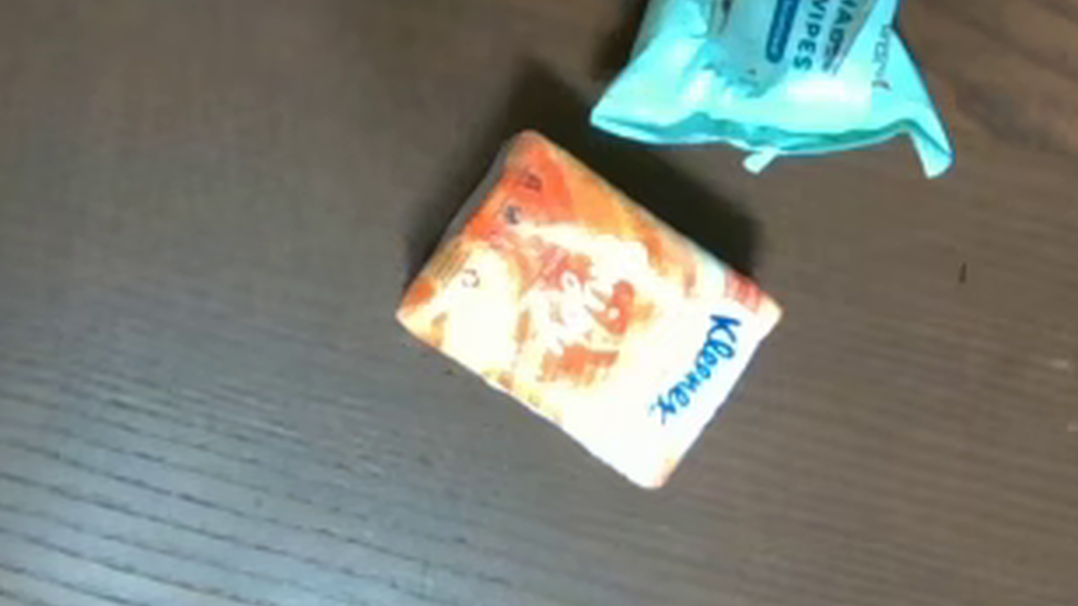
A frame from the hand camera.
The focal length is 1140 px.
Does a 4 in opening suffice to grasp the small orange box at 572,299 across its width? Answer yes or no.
Yes
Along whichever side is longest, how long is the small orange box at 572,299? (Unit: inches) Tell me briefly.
around 2.9 in
